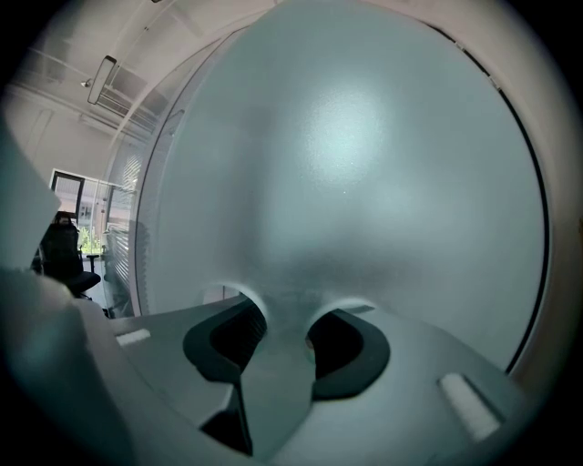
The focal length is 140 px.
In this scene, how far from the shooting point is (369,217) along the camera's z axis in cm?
15.2

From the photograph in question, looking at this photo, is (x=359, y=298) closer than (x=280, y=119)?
Yes

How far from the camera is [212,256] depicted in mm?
176

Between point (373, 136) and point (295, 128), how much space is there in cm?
11.7

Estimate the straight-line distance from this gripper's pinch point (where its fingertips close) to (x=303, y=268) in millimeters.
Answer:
48

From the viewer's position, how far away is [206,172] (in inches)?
8.48

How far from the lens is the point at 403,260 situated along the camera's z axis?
137 millimetres

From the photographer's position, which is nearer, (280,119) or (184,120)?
(280,119)

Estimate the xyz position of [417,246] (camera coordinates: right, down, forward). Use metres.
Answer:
(0.157, 0.021, 0.133)

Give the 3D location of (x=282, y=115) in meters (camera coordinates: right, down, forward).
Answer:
(-0.012, -0.193, 0.192)

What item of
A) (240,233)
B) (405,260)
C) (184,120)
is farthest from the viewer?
(184,120)

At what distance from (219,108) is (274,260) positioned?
0.335 metres

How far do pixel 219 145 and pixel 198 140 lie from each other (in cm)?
8.0

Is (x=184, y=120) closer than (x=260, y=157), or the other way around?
(x=260, y=157)

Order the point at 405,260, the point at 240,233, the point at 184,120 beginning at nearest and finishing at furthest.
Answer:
the point at 405,260 < the point at 240,233 < the point at 184,120

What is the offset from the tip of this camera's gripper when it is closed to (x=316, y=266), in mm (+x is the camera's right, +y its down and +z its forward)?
(36, -13, 40)

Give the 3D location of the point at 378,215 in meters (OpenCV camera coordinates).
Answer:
(0.107, -0.017, 0.150)

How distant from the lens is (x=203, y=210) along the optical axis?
209 millimetres

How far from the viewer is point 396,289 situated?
136 mm

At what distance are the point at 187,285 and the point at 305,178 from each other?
0.821 ft

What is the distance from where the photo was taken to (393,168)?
0.147 metres

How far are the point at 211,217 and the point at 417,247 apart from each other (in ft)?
0.965

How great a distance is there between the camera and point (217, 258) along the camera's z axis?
174 millimetres

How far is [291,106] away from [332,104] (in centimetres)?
7.0

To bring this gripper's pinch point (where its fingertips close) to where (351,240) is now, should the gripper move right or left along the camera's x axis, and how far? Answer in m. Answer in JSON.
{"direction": "right", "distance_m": 0.077}

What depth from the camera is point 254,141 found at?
197mm

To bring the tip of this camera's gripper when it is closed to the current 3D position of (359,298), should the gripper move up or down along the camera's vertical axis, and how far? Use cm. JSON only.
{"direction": "down", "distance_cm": 2.7}
